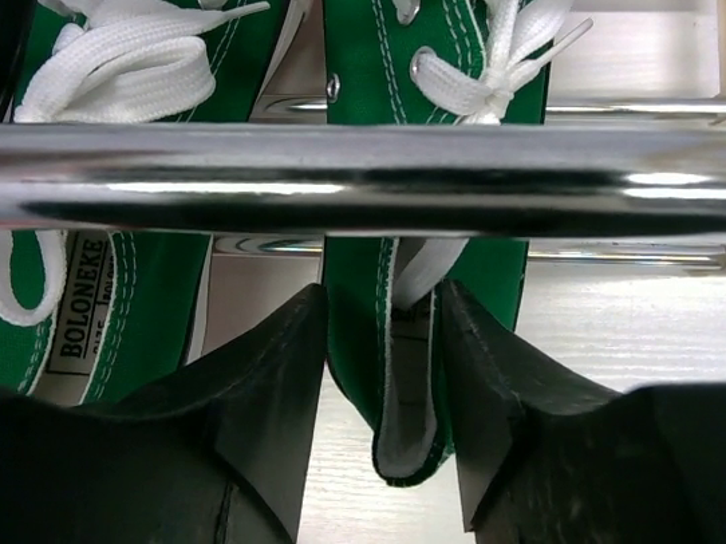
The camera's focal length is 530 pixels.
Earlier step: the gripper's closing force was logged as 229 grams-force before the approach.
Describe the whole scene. A dark two-fingered gripper reaches in from the bottom, with its fingers on either side of the heel of a green shoe. Another green shoe is at the left, and both have white laces. Shiny metal bars run across the view, with a pale surface behind.
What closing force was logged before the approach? The logged closing force was 229 grams-force.
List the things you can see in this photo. There are green shoes with white laces, shiny metal bars, two dark gripper fingers and a pale surface behind them.
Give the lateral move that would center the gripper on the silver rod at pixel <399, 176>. Right by 0.5 centimetres
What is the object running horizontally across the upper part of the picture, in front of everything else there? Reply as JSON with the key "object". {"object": "shiny metal bar"}
